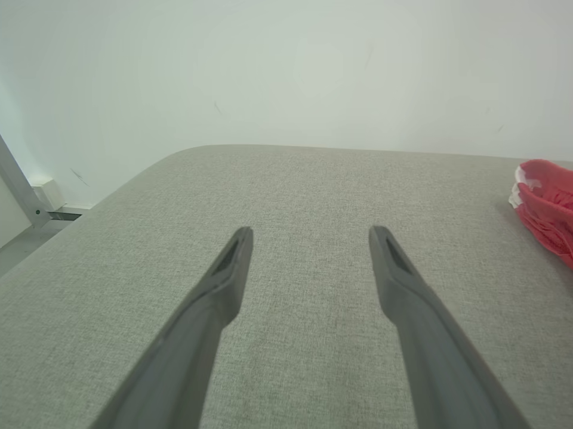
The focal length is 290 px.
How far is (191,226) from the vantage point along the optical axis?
1.025 ft

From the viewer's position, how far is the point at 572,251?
0.203m

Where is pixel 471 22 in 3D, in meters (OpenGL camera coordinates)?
(0.327, 0.344, -0.489)

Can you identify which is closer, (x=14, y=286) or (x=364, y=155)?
(x=14, y=286)

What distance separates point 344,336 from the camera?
0.194m

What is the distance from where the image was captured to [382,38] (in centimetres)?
53.6

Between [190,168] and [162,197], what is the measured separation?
0.088 metres

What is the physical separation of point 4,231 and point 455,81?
111.0 centimetres

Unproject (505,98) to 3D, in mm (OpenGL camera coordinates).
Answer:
(427, 228, -531)

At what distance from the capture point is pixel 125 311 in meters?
0.231

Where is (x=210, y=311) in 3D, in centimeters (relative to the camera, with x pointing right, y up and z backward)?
(-2.0, -2.5, -7.5)

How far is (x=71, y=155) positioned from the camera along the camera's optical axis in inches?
32.82

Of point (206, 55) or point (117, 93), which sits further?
point (117, 93)

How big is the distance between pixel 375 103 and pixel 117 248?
1.743 feet

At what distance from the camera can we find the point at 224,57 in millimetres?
616

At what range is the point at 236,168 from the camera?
42.4 centimetres

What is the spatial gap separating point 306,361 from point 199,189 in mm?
263

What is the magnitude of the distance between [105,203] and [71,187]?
657 millimetres

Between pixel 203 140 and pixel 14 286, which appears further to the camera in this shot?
pixel 203 140

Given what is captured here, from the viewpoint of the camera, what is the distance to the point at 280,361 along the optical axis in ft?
0.612

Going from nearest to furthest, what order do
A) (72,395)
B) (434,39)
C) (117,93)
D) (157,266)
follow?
1. (72,395)
2. (157,266)
3. (434,39)
4. (117,93)

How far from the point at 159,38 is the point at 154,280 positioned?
585 millimetres

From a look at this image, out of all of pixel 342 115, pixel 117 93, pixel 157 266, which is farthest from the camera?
pixel 117 93
